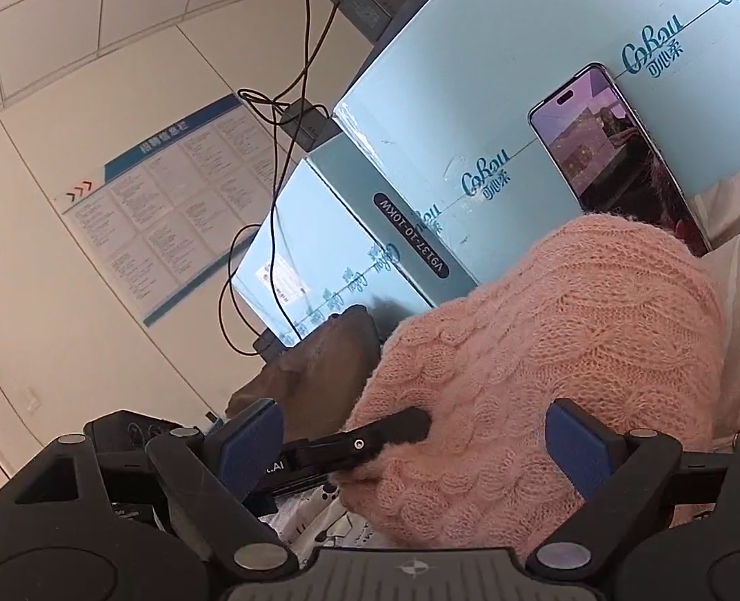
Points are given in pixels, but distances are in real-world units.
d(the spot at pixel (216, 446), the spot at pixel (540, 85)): 34 centimeters.
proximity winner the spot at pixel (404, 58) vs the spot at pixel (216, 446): The spot at pixel (216, 446).
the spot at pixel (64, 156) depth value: 215 centimeters.
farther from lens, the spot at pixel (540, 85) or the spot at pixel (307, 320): The spot at pixel (307, 320).
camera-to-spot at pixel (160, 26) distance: 254 centimeters.
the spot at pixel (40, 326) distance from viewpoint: 191 centimeters.
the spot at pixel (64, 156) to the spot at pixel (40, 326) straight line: 85 centimeters.
